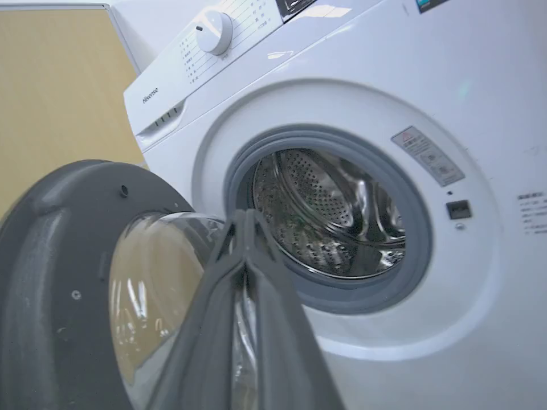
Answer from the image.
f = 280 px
farthest of the spot at pixel column 371, row 373 and the spot at pixel column 222, row 100: the spot at pixel column 371, row 373
farthest of the spot at pixel column 372, row 210 and the spot at pixel column 503, row 262: the spot at pixel column 372, row 210
Euclidean the spot at pixel column 219, row 51–the spot at pixel column 367, row 146: 24.6cm
the spot at pixel column 219, row 51 observed depth: 39.3cm
shallower of the spot at pixel column 58, row 394 and the spot at pixel column 367, row 146: the spot at pixel column 58, row 394
